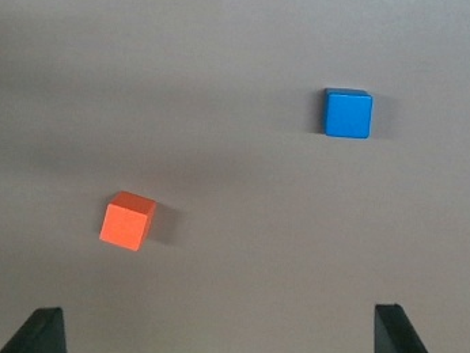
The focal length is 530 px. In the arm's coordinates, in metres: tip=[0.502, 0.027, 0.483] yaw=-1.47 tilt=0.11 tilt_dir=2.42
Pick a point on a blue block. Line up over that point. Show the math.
Blue block: pixel (347, 106)
Going straight down, the gripper lands at: (274, 96)
Error right in the picture ~ 0.083 m
Error up in the picture ~ -0.005 m
Picture right, in the arm's axes = (cos(yaw), sin(yaw)) = (cos(-1.47), sin(-1.47)) = (0.101, -0.995)
Picture up, in the arm's axes = (-sin(yaw), cos(yaw)) = (0.995, 0.101)
Move = error right * picture right + error up * picture up = 0.083 * (0.101, -0.995) + (-0.005) * (0.995, 0.101) = (0.003, -0.083) m
New position = tip + move = (0.502, 0.027) + (0.003, -0.083) = (0.505, -0.056) m
Distance to move = sqrt(0.003**2 + (-0.083)**2) = 0.083 m
Already lined up (within 0.02 m)? 0.083 >= 0.02, so no
